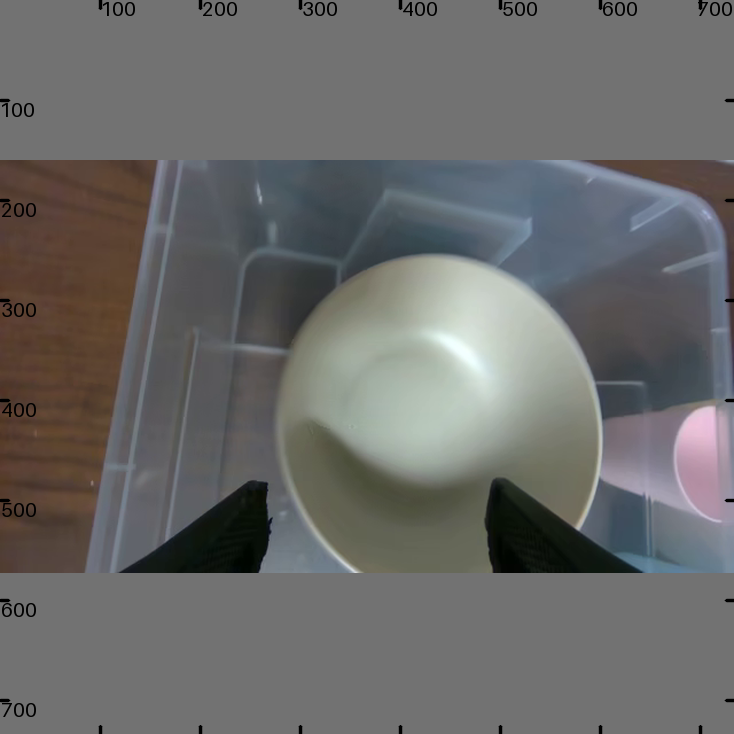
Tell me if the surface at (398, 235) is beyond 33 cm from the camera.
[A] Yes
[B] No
B
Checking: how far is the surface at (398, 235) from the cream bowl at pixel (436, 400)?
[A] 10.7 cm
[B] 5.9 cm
A
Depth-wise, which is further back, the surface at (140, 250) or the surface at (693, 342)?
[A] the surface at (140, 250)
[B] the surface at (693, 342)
A
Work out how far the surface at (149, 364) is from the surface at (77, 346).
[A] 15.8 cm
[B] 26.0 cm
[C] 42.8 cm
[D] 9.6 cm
A
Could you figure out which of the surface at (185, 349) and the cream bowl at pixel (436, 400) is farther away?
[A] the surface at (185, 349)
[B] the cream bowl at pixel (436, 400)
B
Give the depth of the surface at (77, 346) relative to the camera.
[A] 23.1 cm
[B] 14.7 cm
A
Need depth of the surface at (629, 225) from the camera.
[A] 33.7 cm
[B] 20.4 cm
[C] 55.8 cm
B
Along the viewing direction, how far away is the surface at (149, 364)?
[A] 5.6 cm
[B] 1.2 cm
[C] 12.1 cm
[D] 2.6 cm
C
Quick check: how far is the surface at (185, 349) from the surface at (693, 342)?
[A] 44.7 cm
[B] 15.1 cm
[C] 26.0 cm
C
